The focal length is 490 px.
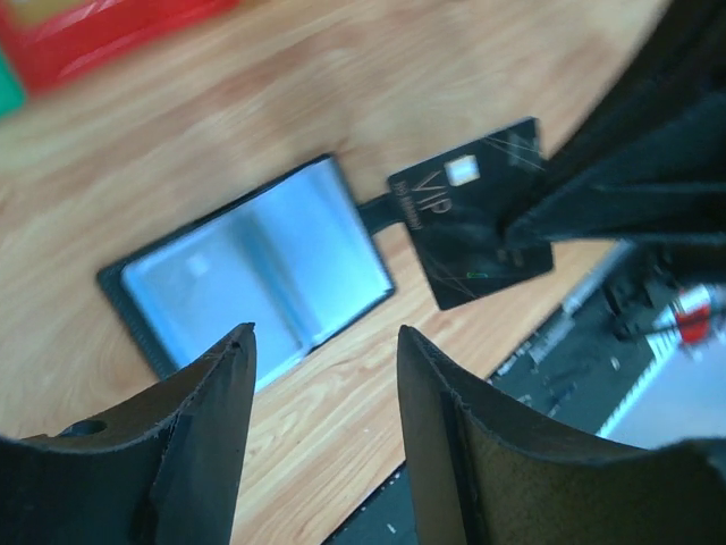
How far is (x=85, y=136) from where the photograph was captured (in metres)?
0.244

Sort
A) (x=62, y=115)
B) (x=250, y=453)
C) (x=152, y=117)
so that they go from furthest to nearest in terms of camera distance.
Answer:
(x=250, y=453) > (x=152, y=117) > (x=62, y=115)

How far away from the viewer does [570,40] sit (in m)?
0.428

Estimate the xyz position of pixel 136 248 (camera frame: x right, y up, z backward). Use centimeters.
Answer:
(-12.2, 1.3, -25.7)

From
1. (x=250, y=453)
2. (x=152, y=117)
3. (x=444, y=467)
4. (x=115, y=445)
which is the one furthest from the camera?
(x=250, y=453)

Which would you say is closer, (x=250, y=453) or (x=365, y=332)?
(x=250, y=453)

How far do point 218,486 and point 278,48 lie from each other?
271 mm

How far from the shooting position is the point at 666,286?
473mm

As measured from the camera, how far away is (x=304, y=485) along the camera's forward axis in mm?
306

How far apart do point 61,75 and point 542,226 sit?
217 mm

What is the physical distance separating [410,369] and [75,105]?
0.227m

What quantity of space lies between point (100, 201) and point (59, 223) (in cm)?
2.3

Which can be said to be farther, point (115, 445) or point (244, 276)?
point (244, 276)

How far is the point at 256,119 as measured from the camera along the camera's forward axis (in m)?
0.290

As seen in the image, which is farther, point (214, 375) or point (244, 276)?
point (244, 276)

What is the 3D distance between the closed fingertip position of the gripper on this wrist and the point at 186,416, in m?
0.073

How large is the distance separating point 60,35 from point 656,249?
1.593ft

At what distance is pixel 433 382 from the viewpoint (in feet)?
0.330

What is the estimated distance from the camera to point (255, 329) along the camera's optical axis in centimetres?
27.8

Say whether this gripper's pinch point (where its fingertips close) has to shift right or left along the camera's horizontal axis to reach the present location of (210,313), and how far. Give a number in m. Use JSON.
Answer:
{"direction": "left", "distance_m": 0.073}

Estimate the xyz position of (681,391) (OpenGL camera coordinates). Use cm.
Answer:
(31.5, -11.8, -50.4)

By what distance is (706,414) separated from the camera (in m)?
0.528

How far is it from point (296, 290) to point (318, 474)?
0.120m

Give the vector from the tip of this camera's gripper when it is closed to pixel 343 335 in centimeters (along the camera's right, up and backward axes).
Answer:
(-0.2, -2.2, -17.1)

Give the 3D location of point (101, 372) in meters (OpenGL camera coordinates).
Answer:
(-0.138, -0.053, -0.248)

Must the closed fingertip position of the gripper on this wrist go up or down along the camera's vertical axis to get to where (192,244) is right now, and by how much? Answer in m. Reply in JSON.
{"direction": "up", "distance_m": 0.034}

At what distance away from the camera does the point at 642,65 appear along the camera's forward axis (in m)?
0.167
